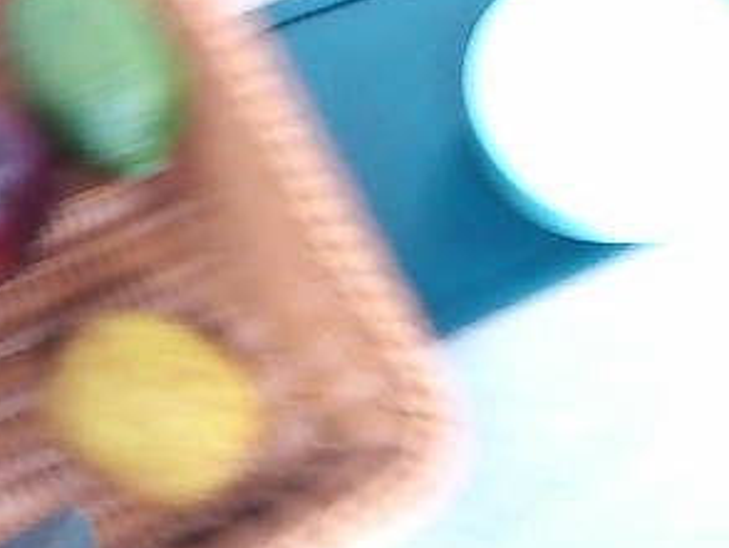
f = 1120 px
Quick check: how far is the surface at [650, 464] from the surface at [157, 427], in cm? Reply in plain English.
As the crow flies, the surface at [650, 464] to the surface at [157, 427] is 18.8 cm.

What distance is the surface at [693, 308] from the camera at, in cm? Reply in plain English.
From where the picture was taken, the surface at [693, 308] is about 45.0 cm away.

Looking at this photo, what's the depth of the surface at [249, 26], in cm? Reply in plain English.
The z-distance from the camera to the surface at [249, 26] is 47.4 cm.

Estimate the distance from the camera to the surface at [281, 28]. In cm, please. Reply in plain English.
Seen from the camera, the surface at [281, 28] lies at a depth of 47.4 cm.

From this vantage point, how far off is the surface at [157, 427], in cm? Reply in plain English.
The scene depth at the surface at [157, 427] is 36.1 cm.

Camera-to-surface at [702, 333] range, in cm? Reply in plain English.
The depth of the surface at [702, 333] is 44.7 cm.

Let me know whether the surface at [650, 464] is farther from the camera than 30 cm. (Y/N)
Y.

